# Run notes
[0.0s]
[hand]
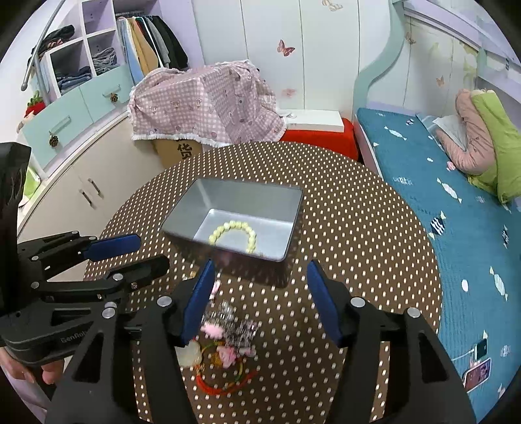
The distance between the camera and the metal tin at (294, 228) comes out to 19.0 cm.
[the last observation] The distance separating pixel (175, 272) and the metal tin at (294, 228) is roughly 16.8 cm.
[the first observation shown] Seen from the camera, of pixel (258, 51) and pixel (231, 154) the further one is pixel (258, 51).
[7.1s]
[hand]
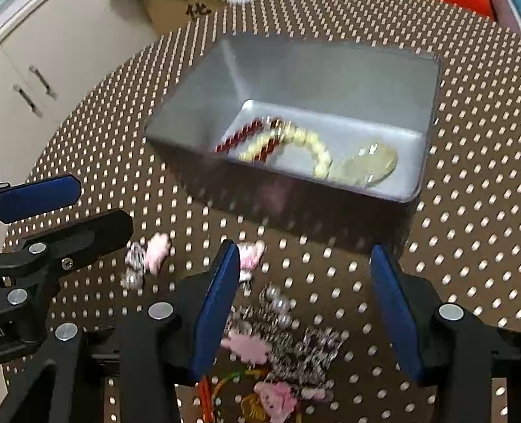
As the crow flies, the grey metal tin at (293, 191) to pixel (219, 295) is 6.4 cm.
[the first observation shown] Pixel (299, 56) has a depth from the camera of 107.8 cm.
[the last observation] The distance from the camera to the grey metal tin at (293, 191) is 14.5 cm.
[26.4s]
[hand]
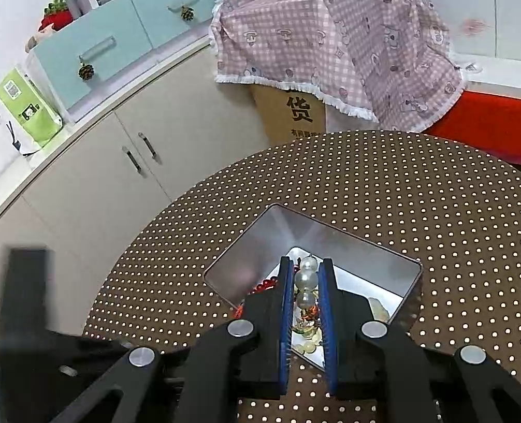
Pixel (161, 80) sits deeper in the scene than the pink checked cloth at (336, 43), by 19.6 cm.
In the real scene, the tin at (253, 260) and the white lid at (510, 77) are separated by 125.1 cm, point to point.
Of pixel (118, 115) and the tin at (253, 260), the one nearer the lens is the tin at (253, 260).
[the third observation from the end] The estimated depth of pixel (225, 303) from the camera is 20.5 cm.
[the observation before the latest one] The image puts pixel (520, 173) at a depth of 16.7 cm.
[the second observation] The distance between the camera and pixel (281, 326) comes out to 16.8 cm.
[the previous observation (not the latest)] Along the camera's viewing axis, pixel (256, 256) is 19.0 cm out.
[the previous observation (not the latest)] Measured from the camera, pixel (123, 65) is 35.1 cm away.
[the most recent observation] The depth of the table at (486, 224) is 25.2 cm.
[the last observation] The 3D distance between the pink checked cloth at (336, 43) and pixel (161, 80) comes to 56.6 cm.
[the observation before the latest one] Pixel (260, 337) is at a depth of 16.8 cm.
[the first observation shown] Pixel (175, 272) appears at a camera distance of 24.3 cm.
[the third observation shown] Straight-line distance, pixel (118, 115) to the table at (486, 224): 97.0 cm.
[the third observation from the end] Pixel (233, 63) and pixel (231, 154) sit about 99.0 cm from each other.
